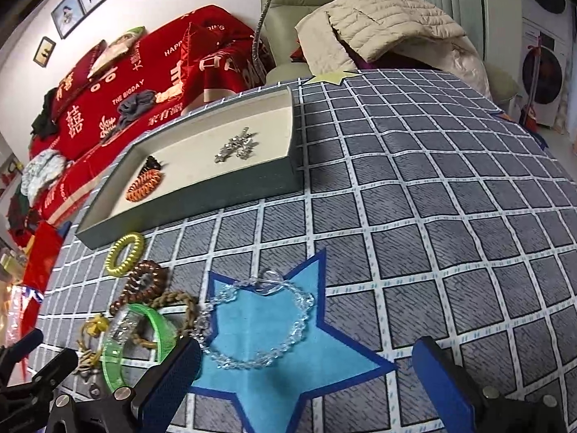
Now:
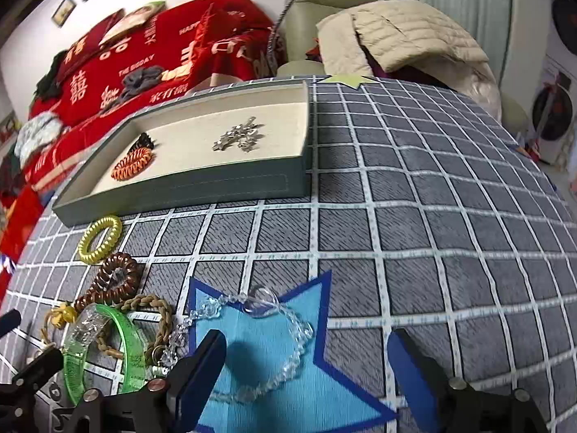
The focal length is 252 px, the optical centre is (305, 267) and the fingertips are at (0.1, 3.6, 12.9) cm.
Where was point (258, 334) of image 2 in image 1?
[268, 307]
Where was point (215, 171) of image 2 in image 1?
[218, 180]
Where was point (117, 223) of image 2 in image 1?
[139, 237]
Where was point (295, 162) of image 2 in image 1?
[285, 162]
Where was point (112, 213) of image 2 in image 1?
[132, 231]
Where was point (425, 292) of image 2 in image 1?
[411, 255]
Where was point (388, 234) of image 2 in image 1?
[374, 211]
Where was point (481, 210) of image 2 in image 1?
[463, 177]
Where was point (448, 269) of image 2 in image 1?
[432, 233]
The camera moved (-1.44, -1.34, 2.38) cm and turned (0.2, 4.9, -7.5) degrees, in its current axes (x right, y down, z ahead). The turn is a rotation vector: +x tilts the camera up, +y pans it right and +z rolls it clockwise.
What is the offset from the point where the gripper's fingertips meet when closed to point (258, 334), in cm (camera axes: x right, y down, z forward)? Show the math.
In image 1: (268, 307)
Lens distortion: small
Corrected for the turn = (268, 307) rotated by (-0.2, -4.9, 7.5) degrees = (241, 302)
Disparity in y = 302 − 334 = -32 px
Pixels from centre = 302 − 267 = 35 px
Depth = (focal length × move down − pixels from centre × move ahead) ÷ disparity = (252 × (-1.34) − 35 × 2.38) ÷ (-32) = (-337.68 − 83.3) ÷ (-32) = -420.98 ÷ (-32) = 13.2 cm
Right of the camera ≈ -2.6 cm
Down from the camera ≈ 3.6 cm
From the fingertips = (right, down, depth) − fingertips = (-2.6, 3.6, 13.2) − (0.1, 3.6, 12.9) = (-2.7, 0.0, 0.3) cm
Between the fingers? maybe
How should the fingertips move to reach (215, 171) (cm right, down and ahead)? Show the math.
In image 1: (218, 180)
Lens distortion: too large to triangulate
Depth by eye ≈ 15.8 cm
Right of the camera ≈ -6.3 cm
Down from the camera ≈ -6.7 cm
From the fingertips = (right, down, depth) − fingertips = (-6.3, -6.7, 15.8) − (0.1, 3.6, 12.9) = (-6.4, -10.3, 2.9) cm
Between the fingers? no
